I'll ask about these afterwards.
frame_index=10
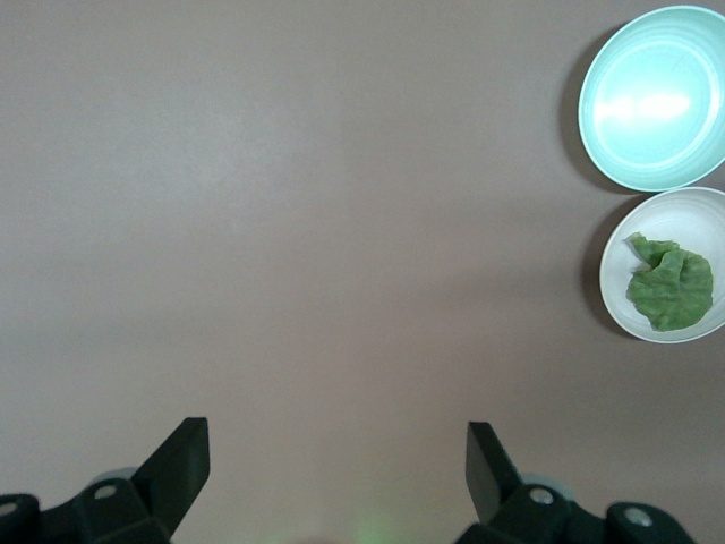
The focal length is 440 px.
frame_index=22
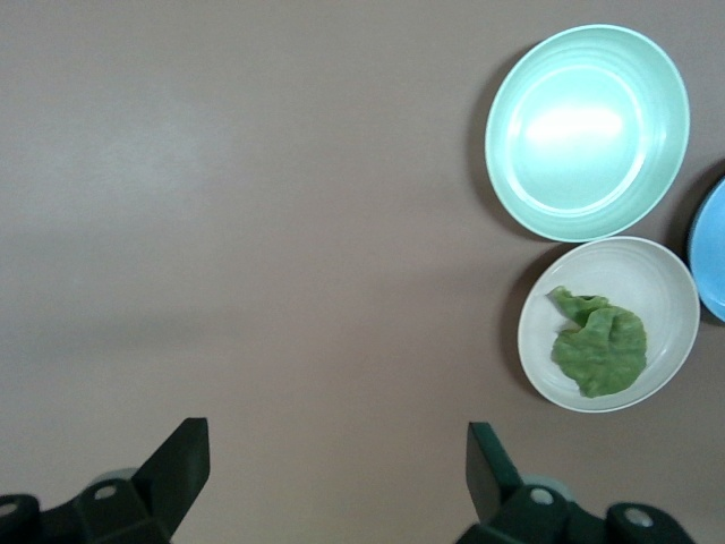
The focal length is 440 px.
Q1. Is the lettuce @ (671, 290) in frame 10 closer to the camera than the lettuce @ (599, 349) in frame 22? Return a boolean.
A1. false

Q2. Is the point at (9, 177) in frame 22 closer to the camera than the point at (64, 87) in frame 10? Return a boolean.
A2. true

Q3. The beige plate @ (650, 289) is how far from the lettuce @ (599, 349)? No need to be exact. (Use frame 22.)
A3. 3 inches

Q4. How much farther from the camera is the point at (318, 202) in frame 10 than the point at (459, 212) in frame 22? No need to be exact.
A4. 4 inches

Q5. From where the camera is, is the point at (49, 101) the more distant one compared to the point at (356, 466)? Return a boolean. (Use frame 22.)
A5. false

